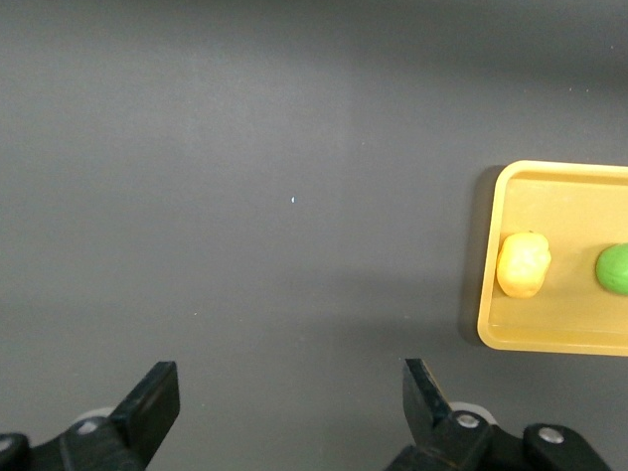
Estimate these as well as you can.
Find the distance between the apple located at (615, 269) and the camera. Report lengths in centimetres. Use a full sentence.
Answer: The distance between the lens and the apple located at (615, 269) is 50.7 centimetres.
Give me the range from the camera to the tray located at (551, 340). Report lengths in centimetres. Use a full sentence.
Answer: From where the picture was taken, the tray located at (551, 340) is about 54.0 centimetres away.
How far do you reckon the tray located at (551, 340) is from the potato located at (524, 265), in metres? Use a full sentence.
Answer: The distance separating the tray located at (551, 340) and the potato located at (524, 265) is roughly 0.143 metres.
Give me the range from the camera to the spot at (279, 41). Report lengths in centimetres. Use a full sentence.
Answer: In camera coordinates, the spot at (279, 41) has a depth of 50.9 centimetres.
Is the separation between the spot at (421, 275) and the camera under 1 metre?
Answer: Yep.
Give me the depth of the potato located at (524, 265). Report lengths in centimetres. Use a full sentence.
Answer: The range from the camera to the potato located at (524, 265) is 48.4 centimetres.
